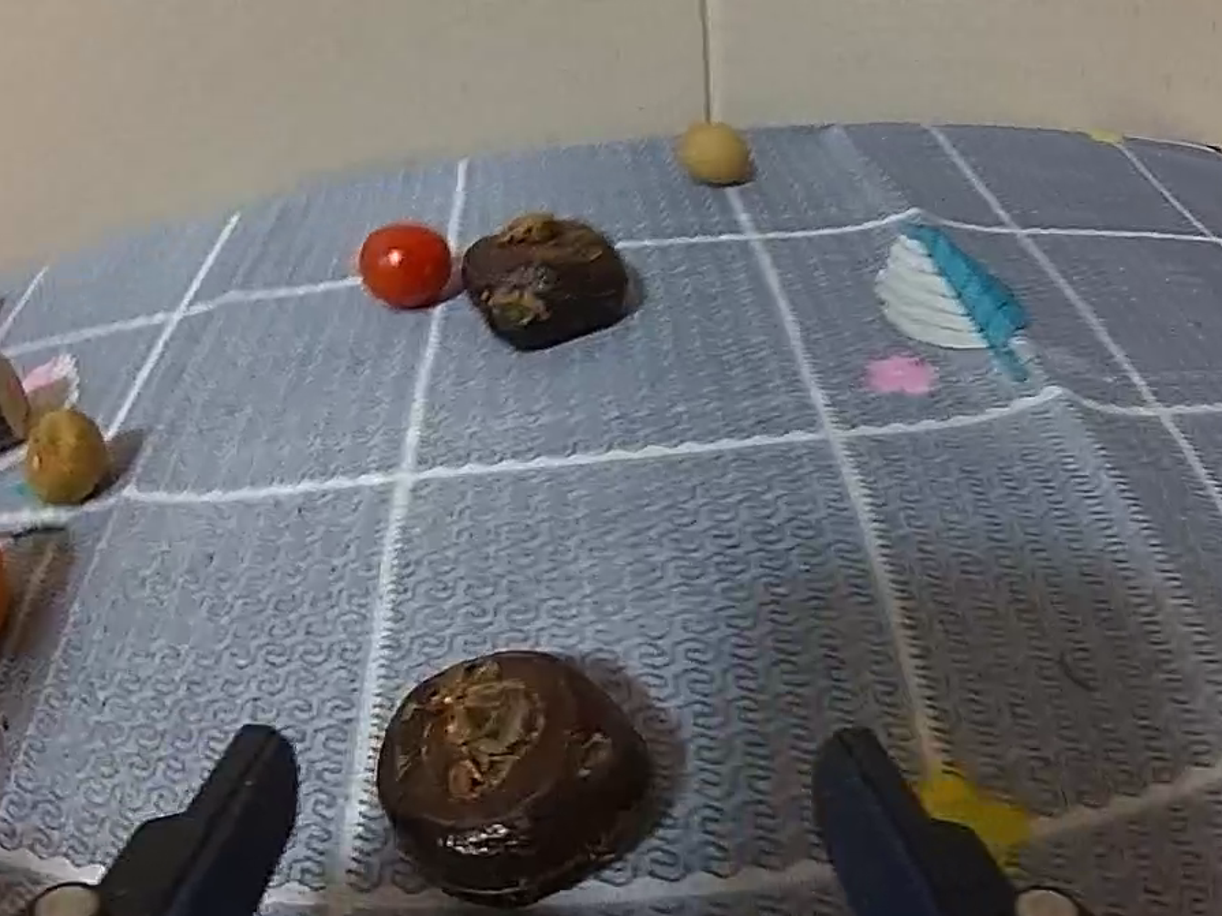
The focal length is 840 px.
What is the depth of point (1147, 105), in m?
0.321
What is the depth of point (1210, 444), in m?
0.176
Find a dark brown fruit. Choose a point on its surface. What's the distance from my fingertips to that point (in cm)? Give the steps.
Where the fingertips would meet: pixel (560, 740), depth: about 12.9 cm
Dark brown fruit: pixel (509, 767), depth: about 12.0 cm
Forward = object depth - fingertip depth = 12.0 - 12.9 = -0.9 cm
Right of the fingertips: about -0.8 cm
Down from the fingertips: about 0.2 cm
Straight-line distance = sqrt(forward^2 + right^2 + down^2) = sqrt((-0.9)^2 + (-0.8)^2 + 0.2^2) = 1.2 cm
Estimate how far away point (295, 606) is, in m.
0.177
